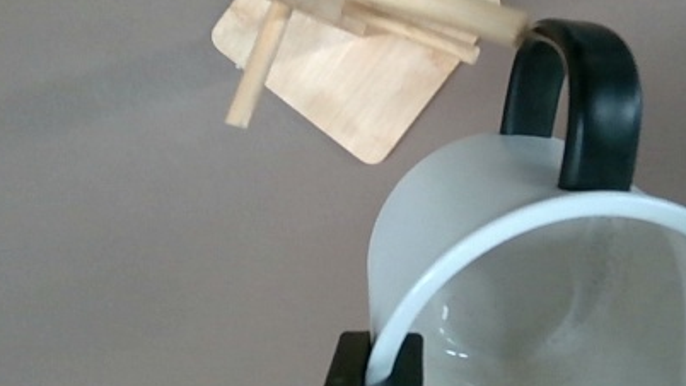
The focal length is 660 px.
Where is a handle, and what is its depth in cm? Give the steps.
Pixel: (591, 52)
Endpoints: (561, 189), (585, 23)
Span in pixels = √((585 − 561)² + (189 − 23)²) = 168 px
Physical span ≈ 3.7 cm
Depth = focal length × physical span / span in pixels = 660 × 3.7 / 168 = 14.5 cm
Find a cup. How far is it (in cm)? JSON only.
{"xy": [579, 303], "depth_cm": 21.7}
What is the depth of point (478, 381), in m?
0.217
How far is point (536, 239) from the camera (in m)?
0.208
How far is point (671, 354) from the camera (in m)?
0.183
